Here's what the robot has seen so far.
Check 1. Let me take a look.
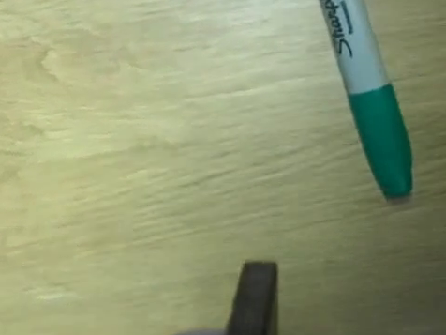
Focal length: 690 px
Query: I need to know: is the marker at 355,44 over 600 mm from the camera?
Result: nope
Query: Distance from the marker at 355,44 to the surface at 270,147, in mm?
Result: 65 mm
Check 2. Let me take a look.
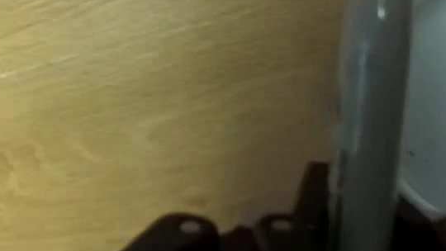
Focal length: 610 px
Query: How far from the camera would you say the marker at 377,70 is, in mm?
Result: 117 mm
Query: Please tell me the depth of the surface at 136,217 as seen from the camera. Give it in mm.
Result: 336 mm
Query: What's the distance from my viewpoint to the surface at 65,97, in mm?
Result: 314 mm
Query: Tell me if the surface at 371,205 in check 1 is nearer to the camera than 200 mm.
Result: nope
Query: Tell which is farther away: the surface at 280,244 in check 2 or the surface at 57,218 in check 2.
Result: the surface at 57,218 in check 2
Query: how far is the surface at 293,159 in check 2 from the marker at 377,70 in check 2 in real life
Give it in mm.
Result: 217 mm
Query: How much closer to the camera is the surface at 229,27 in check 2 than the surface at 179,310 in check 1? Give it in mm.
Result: 47 mm
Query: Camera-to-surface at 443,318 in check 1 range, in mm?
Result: 344 mm
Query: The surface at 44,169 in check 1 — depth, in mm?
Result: 348 mm
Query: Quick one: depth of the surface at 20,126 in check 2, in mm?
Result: 318 mm
